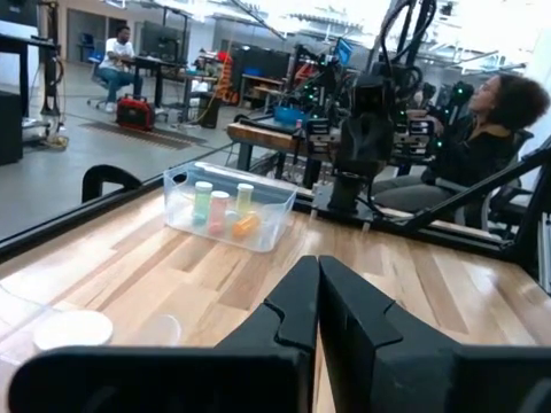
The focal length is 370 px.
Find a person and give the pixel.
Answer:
(488,115)

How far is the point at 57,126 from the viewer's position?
3816 mm

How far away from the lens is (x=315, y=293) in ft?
0.26

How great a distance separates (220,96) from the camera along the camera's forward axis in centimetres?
494.6

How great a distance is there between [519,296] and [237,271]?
463mm

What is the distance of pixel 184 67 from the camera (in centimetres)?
481.3

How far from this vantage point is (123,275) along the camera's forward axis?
45.2cm

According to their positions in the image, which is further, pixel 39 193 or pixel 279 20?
pixel 279 20

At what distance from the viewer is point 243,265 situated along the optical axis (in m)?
0.53

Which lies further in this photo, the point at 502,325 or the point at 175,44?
the point at 175,44

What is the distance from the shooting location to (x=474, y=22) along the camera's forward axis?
149.94 inches

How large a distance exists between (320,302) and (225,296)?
1.257ft

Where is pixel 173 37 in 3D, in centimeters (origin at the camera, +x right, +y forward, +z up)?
(-129.6, 479.7, 216.6)

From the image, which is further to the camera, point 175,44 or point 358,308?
point 175,44

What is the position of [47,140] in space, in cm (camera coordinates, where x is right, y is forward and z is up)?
(-223.3, 370.9, 64.8)

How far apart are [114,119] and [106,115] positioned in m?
0.14

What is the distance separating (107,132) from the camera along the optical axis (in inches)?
184.15

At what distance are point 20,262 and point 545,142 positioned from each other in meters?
0.86
